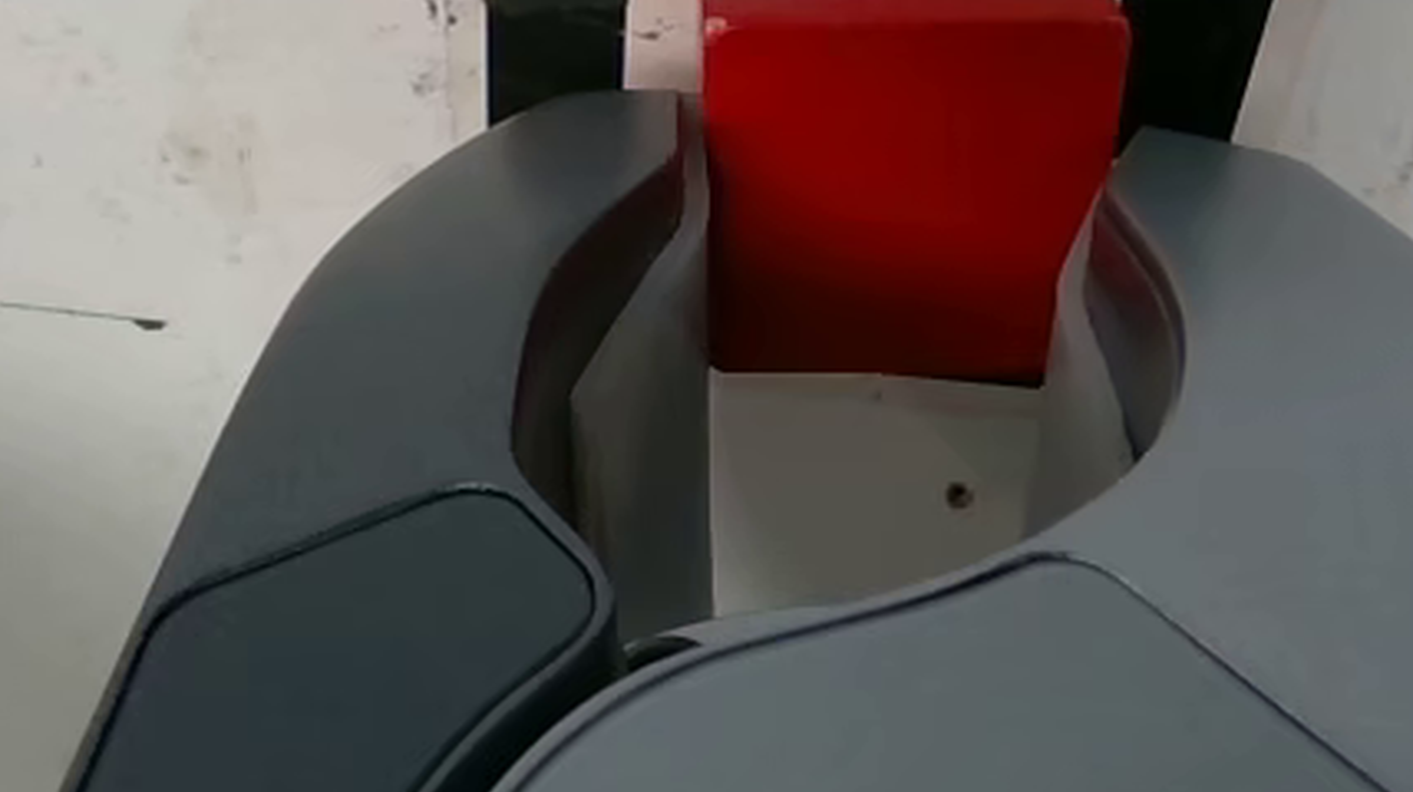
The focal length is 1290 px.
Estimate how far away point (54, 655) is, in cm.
23.4
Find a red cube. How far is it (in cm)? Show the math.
Pixel: (909, 61)
Endpoints: (708, 141), (1114, 141)
Size in pixels = 1114 − 708 = 406 px
True size ≈ 3.6 cm
Depth = focal length × true size / size in pixels = 1290 × 3.6 / 406 = 11.4 cm
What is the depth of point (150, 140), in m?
0.179
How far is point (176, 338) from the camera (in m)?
0.195
